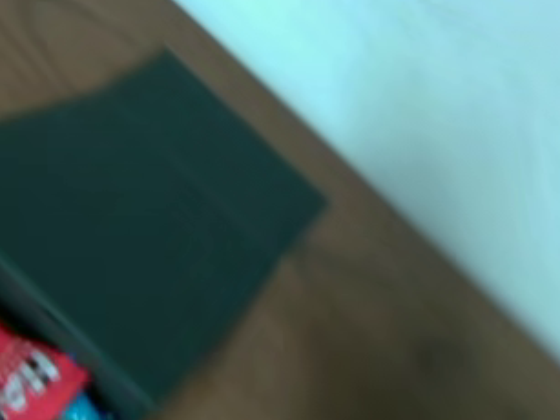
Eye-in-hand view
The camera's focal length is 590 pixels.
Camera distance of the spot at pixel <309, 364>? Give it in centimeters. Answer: approximately 44.3 centimeters
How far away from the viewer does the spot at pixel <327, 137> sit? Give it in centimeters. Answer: approximately 54.8 centimeters
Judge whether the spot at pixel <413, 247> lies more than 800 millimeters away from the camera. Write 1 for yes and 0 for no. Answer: 0
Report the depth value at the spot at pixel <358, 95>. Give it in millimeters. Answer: approximately 505 millimeters
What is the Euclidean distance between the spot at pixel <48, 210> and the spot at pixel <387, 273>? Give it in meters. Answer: approximately 0.278 meters
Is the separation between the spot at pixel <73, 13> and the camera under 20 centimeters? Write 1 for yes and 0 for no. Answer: 0
